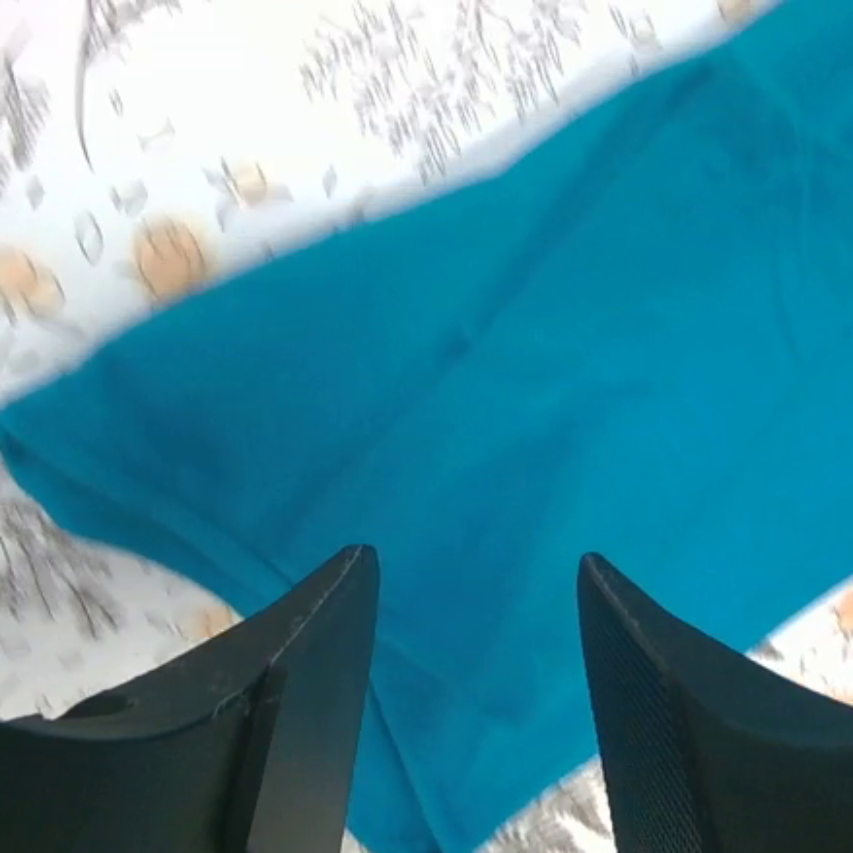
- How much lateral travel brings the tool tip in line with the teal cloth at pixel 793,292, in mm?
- right by 91 mm
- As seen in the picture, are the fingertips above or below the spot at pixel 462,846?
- above
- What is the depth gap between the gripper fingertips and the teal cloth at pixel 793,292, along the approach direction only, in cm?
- 9.8 cm
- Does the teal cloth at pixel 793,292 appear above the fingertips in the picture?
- yes
